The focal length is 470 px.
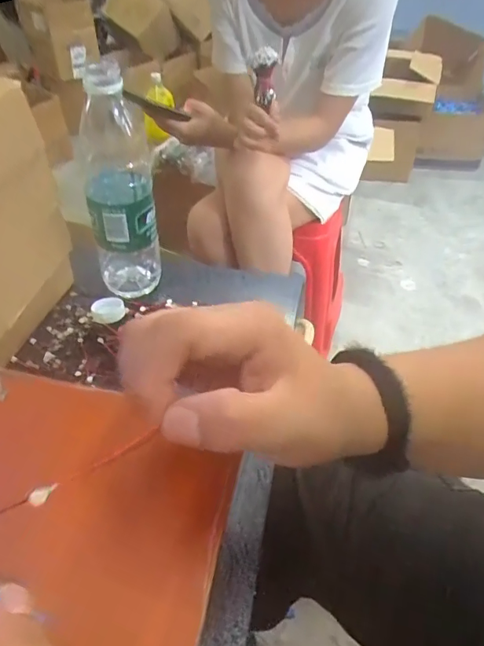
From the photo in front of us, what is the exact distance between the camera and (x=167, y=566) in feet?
0.766

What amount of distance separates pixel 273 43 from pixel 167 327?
90.2 cm

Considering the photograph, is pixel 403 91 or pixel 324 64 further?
pixel 403 91

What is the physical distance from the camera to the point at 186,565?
0.768ft

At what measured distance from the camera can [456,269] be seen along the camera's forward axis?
163.1cm

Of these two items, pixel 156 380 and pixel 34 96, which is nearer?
pixel 156 380

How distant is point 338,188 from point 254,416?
0.938 metres

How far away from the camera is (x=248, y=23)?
2.931ft

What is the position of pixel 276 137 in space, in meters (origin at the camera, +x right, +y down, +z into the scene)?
(0.054, -0.292, 0.745)

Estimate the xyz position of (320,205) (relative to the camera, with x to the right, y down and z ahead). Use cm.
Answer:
(16.9, -25.4, 102.2)

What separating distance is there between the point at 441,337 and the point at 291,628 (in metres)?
0.880

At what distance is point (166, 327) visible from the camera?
18.4 cm

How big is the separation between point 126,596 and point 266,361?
0.136 m

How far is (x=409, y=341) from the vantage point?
138.8 centimetres

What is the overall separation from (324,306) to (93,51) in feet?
5.295

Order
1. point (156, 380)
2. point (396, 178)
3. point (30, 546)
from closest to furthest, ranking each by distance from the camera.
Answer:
point (156, 380), point (30, 546), point (396, 178)

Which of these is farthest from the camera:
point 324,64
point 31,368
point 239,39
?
point 239,39

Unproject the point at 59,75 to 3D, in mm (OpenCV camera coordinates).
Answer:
(-751, -1019, 1940)

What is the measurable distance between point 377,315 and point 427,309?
158 mm

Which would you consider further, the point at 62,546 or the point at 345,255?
the point at 345,255

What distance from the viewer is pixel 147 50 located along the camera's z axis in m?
2.148

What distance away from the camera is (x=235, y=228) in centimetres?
89.8

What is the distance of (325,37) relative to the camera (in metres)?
0.901
